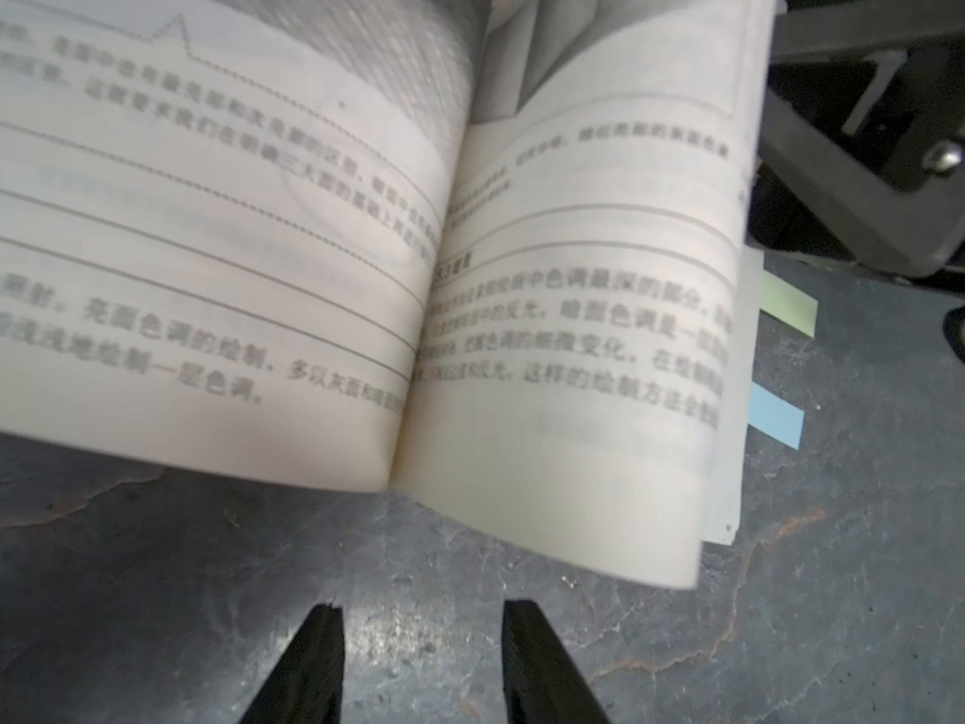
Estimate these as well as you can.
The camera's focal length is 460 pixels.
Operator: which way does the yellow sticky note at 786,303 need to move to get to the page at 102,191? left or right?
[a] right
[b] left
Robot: [b] left
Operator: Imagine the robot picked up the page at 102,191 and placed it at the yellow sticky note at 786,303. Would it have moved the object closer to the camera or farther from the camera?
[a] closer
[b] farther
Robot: [b] farther
